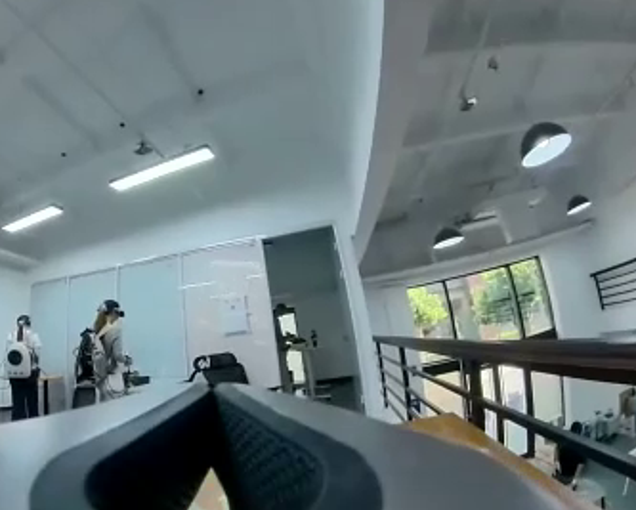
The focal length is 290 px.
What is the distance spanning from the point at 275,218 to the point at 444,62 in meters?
2.581

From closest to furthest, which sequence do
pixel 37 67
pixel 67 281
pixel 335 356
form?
pixel 37 67 < pixel 67 281 < pixel 335 356

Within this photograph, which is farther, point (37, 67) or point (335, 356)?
point (335, 356)

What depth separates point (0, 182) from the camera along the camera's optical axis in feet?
7.871

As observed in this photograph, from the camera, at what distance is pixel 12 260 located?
9.403ft

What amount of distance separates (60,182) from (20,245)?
187.3 cm

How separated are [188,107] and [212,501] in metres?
3.339

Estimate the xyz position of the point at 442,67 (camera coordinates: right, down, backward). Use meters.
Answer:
(1.455, -1.935, -2.833)

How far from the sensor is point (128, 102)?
233.3cm

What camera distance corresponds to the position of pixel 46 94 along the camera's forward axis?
1.762 m

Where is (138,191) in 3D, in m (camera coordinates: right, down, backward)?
(-2.644, -0.968, -3.633)

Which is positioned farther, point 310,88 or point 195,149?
point 310,88

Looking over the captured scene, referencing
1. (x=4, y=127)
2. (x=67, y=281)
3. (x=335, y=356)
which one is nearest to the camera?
(x=4, y=127)

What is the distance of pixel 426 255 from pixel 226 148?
4458 millimetres

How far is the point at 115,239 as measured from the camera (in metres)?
3.488

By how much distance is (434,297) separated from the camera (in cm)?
646.2

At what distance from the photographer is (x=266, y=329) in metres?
3.197

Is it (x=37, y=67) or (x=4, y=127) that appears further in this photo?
(x=4, y=127)

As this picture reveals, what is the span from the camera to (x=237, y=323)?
3.207 meters

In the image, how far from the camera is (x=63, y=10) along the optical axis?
1213 mm

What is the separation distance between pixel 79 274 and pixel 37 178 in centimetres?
164.2

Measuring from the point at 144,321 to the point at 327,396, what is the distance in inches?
125.50

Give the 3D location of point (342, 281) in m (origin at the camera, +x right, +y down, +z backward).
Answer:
(0.286, 0.303, -3.375)
